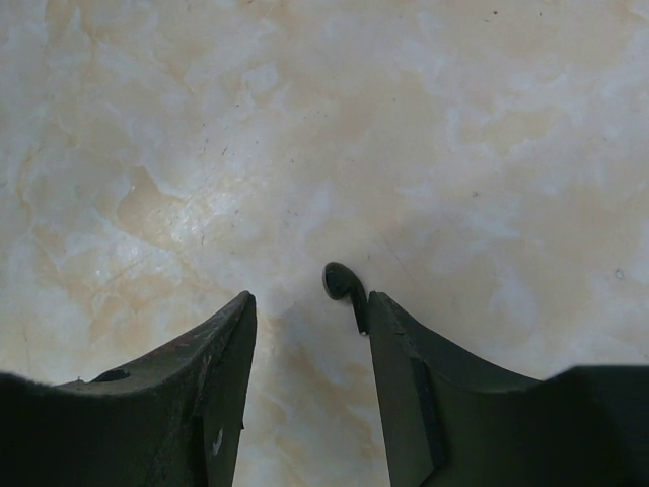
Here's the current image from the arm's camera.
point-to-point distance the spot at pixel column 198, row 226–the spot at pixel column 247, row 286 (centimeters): 4
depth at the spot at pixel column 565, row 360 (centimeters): 15
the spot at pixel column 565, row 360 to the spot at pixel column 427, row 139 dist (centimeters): 10
